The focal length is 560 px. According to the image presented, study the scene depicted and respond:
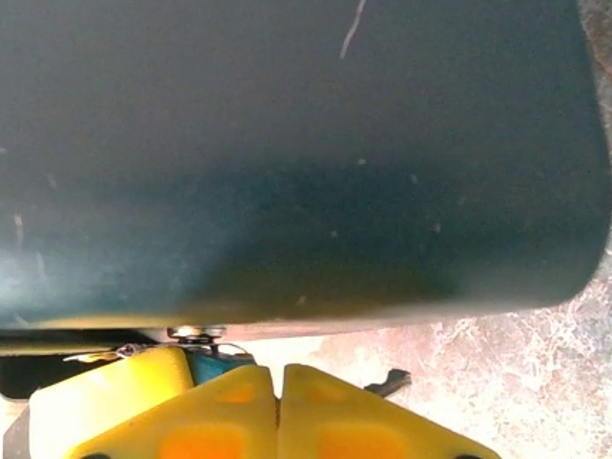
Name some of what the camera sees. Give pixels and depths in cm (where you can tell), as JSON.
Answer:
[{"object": "dark box", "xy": [247, 60]}, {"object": "teal padlock", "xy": [204, 365], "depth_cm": 11.4}]

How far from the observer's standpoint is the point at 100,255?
0.05 m

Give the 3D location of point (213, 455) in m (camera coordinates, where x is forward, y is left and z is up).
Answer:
(0.075, 0.012, -0.029)

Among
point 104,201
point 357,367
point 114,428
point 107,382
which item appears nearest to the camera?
point 104,201

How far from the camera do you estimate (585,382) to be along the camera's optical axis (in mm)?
141

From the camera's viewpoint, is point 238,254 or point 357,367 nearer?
point 238,254

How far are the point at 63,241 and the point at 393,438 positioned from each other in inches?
1.91

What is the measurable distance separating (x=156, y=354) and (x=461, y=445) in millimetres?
67

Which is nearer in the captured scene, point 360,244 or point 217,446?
point 360,244

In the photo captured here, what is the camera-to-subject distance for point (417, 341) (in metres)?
0.22

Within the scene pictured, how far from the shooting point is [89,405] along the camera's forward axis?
0.368 feet

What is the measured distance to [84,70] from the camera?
4.6cm

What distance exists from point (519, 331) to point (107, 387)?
109mm

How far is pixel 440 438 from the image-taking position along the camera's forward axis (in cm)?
7.0

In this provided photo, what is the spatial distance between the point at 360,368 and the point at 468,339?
0.11m

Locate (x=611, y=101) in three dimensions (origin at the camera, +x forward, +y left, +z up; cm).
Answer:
(11.1, -6.1, 2.5)

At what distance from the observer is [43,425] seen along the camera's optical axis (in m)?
0.11

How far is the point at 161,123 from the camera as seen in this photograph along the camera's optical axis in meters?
0.05
